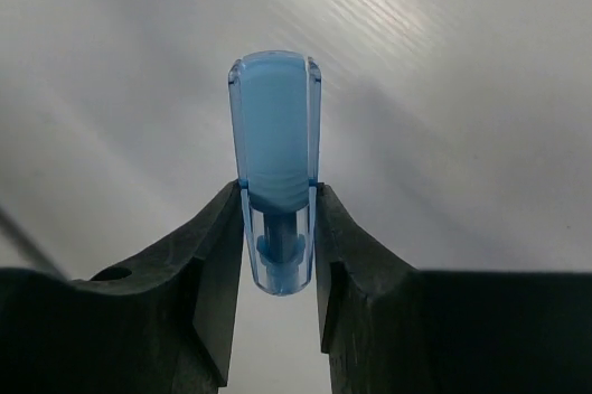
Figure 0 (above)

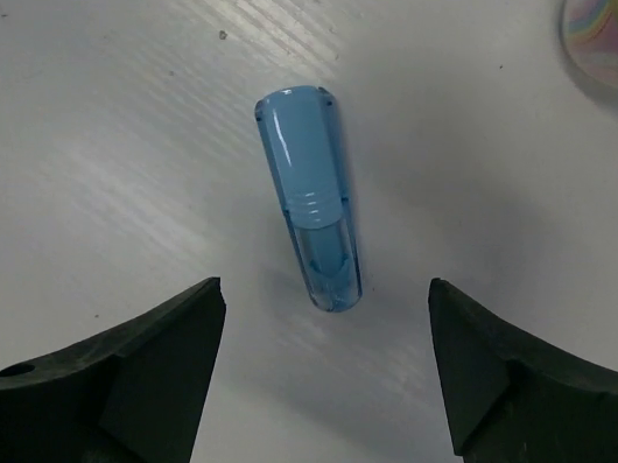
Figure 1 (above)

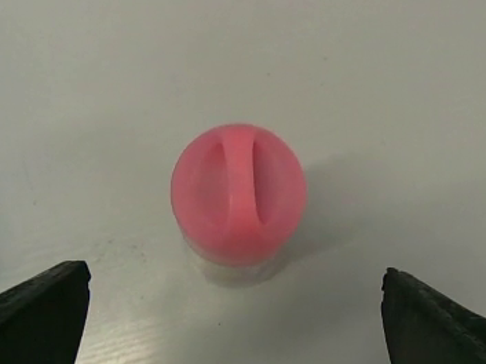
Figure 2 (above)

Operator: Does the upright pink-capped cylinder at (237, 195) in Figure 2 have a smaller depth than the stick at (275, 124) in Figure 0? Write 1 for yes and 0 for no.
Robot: 0
